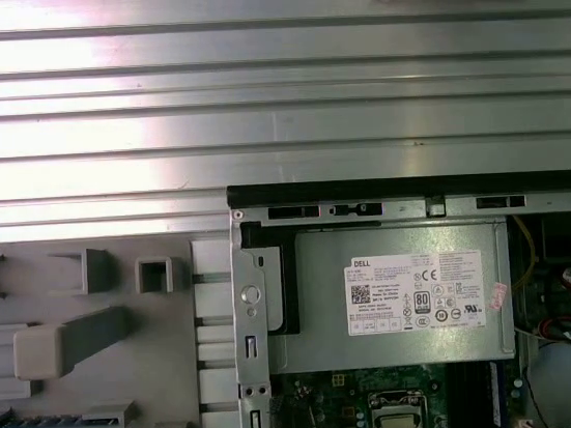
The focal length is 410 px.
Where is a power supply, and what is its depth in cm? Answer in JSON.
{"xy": [400, 301], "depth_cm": 22.5}
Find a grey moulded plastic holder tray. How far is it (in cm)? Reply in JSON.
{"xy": [69, 343], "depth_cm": 24.8}
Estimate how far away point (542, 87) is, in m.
0.391
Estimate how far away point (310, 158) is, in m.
0.386
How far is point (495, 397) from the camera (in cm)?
34.5
